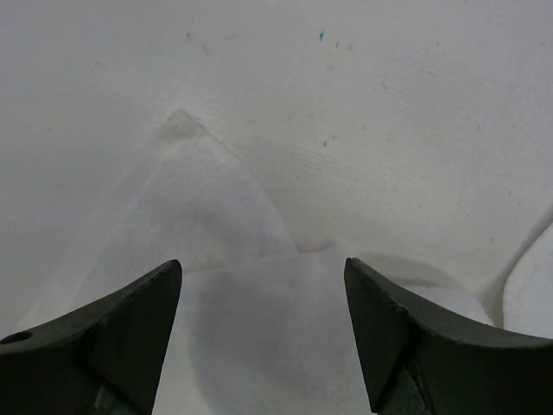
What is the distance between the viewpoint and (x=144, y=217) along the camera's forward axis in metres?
0.198

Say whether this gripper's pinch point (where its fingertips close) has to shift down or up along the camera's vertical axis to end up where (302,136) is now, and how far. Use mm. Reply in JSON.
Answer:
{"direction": "up", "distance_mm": 68}

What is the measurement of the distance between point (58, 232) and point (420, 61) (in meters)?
0.237

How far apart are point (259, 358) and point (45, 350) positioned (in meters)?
0.160

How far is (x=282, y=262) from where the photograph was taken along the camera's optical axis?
0.202m

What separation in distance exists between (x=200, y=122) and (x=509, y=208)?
0.195m

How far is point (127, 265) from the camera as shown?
19.9 cm

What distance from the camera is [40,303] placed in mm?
199

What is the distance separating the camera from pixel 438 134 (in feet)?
0.661

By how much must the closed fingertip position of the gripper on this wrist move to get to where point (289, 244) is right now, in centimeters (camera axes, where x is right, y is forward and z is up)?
(1.3, 5.3, 0.4)

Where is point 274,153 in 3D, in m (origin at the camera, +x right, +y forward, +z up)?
(-0.005, 0.199, 0.033)

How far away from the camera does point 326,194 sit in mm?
201

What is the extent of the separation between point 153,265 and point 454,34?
226mm

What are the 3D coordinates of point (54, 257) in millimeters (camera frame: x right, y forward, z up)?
(-135, 198, -28)

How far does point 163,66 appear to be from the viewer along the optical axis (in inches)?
7.63

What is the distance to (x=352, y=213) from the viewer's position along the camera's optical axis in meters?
0.202

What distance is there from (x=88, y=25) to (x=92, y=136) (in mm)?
63

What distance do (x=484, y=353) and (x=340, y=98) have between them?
0.171 m

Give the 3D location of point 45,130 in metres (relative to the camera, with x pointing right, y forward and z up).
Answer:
(-0.138, 0.194, 0.047)

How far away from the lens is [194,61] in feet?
0.637

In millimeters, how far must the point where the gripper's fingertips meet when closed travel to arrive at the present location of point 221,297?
67

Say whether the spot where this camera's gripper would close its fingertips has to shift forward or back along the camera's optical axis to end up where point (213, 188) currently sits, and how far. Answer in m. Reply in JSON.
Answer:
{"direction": "forward", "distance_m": 0.050}
